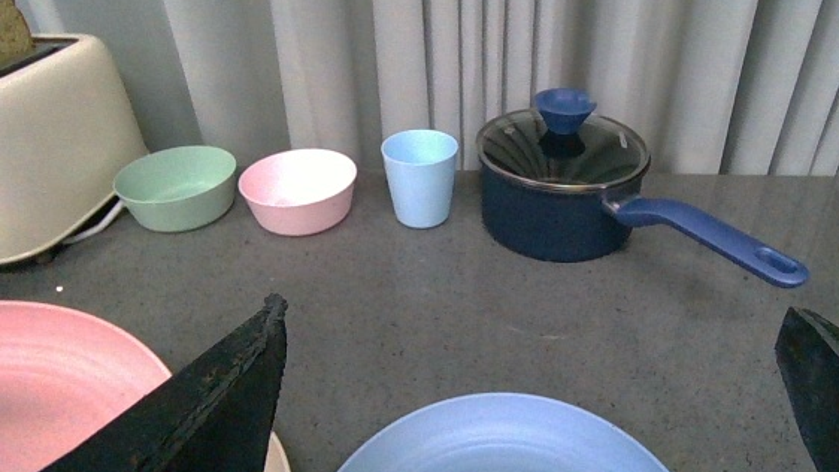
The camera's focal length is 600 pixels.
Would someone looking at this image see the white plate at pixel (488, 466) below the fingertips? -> yes
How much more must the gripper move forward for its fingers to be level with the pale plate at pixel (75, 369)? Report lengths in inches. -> around 6.4 in
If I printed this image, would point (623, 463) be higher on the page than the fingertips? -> no
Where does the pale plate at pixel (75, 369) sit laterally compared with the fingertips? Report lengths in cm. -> left by 23.8 cm
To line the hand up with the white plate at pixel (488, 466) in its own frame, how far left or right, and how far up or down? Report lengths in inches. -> left by 0.1 in / down by 10.5 in
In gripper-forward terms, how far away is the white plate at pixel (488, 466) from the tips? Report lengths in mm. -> around 159 mm
